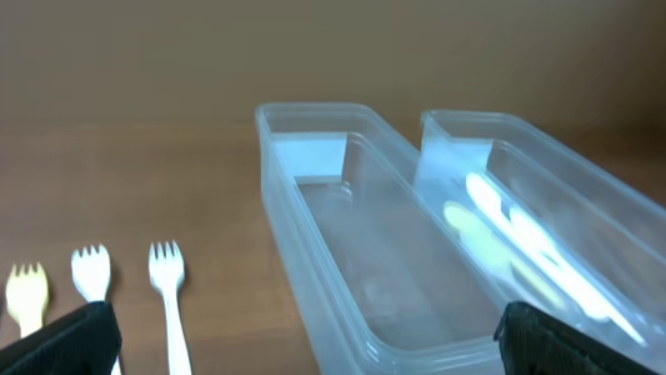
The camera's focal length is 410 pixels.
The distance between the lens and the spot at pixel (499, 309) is 358 mm.
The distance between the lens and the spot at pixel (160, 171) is 470 mm.
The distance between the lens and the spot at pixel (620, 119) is 871 mm.
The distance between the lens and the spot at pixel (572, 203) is 426 mm.
